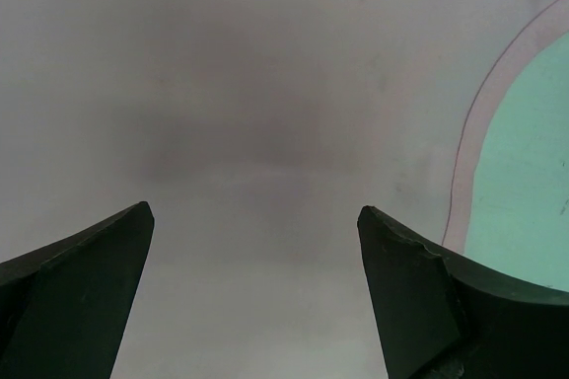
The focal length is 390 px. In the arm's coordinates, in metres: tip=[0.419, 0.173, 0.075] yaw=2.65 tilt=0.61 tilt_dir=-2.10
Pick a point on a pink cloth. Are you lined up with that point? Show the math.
Pink cloth: at (260, 83)
Spot straight below the gripper: (256, 175)
Gap right in the image ≈ 0.003 m
Gap up in the image ≈ 0.048 m
Image right, in the arm's axes = (cos(yaw), sin(yaw)) = (cos(2.65), sin(2.65)) = (-0.882, 0.472)
Image up, in the arm's axes = (-sin(yaw), cos(yaw)) = (-0.472, -0.882)
Move = gap right · image right + gap up · image up = 0.003 · (-0.882, 0.472) + 0.048 · (-0.472, -0.882) = (-0.025, -0.041) m
New position = tip + move = (0.419, 0.173) + (-0.025, -0.041) = (0.394, 0.132) m
Distance to move = √((-0.025)² + (-0.041)²) = 0.048 m
Lined up (within 0.02 m)? 0.048 ≥ 0.02, so no
